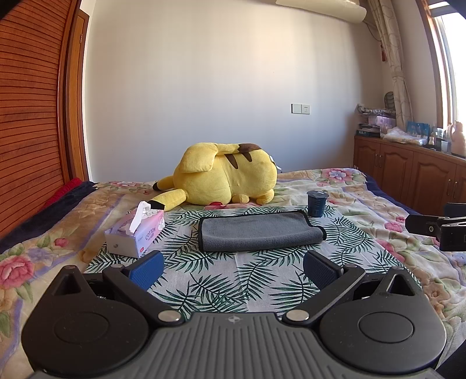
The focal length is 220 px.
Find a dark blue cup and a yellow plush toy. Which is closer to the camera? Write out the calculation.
Dark blue cup: at (317, 203), depth ≈ 59.7 cm
Yellow plush toy: at (224, 177), depth ≈ 74.9 cm
Compare the depths: 59.7 < 74.9
Answer: dark blue cup
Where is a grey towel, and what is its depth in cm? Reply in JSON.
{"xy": [259, 231], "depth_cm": 51.8}
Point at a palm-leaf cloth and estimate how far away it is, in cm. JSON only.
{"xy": [220, 279], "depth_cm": 36.3}
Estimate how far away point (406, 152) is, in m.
1.128
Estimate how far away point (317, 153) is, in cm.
179.3
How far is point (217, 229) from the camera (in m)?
0.533
